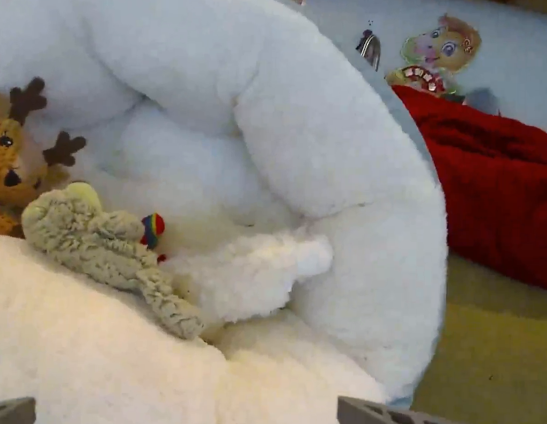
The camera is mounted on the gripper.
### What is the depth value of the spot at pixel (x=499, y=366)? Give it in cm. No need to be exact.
45 cm

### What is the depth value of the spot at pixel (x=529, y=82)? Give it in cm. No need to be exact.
177 cm

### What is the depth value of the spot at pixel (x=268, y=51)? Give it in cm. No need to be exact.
33 cm

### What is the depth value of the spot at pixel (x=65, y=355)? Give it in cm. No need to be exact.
21 cm

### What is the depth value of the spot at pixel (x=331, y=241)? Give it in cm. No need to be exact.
35 cm

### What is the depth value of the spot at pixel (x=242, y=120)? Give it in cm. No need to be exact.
37 cm

